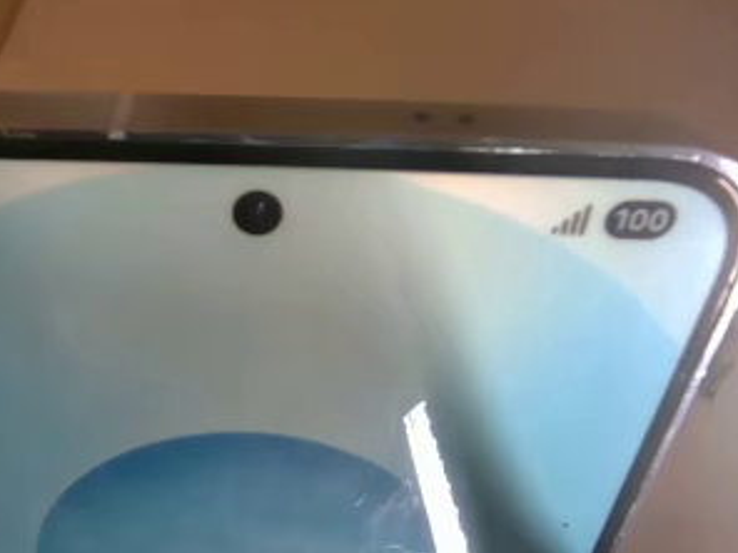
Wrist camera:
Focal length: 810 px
**Question:** Which one's nearer, pixel <552, 61> or pixel <180, 499>? Tell me briefly.
**Answer:** Pixel <180, 499>, it seems.

**Question:** What's the distance from my viewpoint to pixel <372, 178> in m? A rough figure will do. Tell me briefly.
**Answer:** 0.06 meters or so.

**Question:** Pixel <180, 499> and pixel <23, 41>: distance in m? A rough figure will do. Tell me briefly.
**Answer:** Roughly 0.86 meters in a straight line.

